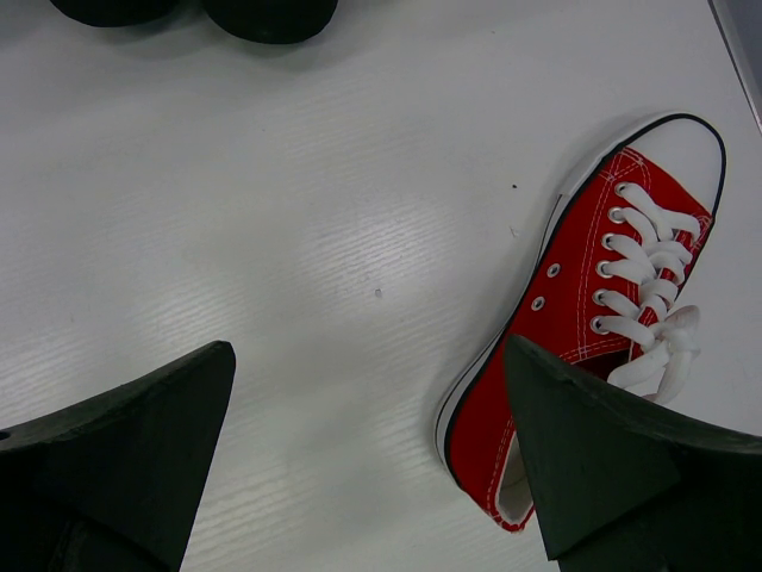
Query: Turning the photo upside down by spinning it 180 degrees, on which side would the black shoe @ (257,20) appear, right or left?
Result: Right
Query: If the photo were flipped vertically, which side would the black shoe @ (257,20) be on, right or left?
Result: Left
